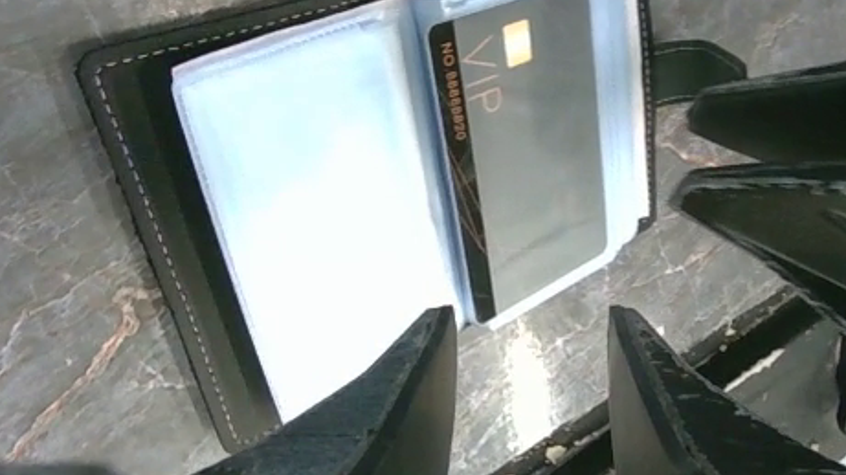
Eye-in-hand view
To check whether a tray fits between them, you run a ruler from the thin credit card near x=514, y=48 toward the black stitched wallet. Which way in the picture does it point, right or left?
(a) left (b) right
a
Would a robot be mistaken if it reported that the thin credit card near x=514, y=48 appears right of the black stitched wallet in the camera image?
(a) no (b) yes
a
